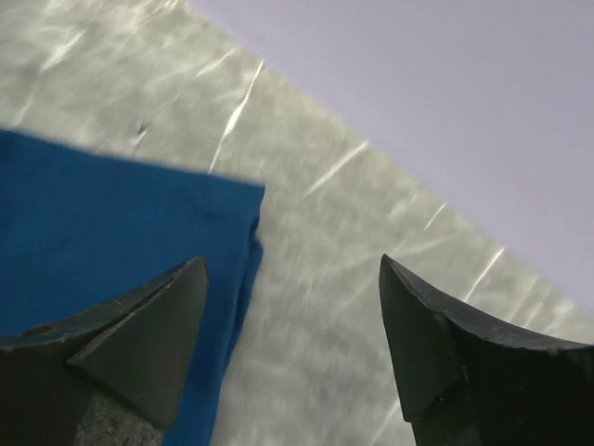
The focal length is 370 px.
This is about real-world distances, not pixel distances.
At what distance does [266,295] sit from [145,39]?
16.8 centimetres

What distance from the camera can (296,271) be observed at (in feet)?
0.750

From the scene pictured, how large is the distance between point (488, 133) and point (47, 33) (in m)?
0.274

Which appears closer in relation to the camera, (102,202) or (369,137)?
(102,202)

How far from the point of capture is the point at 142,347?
9.2cm

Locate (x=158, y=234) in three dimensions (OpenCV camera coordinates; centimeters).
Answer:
(-7.8, 0.7, 19.5)

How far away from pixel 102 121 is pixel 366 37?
0.545ft

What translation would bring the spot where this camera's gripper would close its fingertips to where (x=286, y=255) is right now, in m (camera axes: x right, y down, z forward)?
(-0.006, 0.003, 0.078)

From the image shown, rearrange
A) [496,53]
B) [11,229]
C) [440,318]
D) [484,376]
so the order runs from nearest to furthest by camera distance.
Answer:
[484,376]
[440,318]
[11,229]
[496,53]

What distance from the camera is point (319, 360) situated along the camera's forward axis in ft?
0.745

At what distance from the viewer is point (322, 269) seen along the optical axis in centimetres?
23.5

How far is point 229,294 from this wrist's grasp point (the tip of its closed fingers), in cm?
6.8

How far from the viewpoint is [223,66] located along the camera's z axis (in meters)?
0.228

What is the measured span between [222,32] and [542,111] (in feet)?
0.700

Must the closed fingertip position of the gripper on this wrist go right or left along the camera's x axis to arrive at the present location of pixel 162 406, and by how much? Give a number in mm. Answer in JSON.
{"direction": "left", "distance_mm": 36}

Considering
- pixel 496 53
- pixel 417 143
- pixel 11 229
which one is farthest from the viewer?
pixel 417 143

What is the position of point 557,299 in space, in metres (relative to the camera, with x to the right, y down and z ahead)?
(0.217, 0.067, 0.308)

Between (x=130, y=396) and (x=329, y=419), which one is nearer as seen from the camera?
(x=130, y=396)

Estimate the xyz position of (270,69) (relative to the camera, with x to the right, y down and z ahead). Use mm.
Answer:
(-22, -100, 239)

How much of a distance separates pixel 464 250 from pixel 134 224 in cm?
23.1

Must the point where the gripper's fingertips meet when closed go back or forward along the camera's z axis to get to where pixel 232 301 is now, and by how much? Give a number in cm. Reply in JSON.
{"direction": "forward", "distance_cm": 5.3}

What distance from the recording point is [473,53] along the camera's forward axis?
0.226m

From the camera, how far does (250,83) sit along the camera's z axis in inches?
9.18

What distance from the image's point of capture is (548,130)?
24.1cm

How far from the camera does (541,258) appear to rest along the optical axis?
300 millimetres

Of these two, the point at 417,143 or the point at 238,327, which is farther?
the point at 417,143

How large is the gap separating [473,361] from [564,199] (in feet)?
0.868
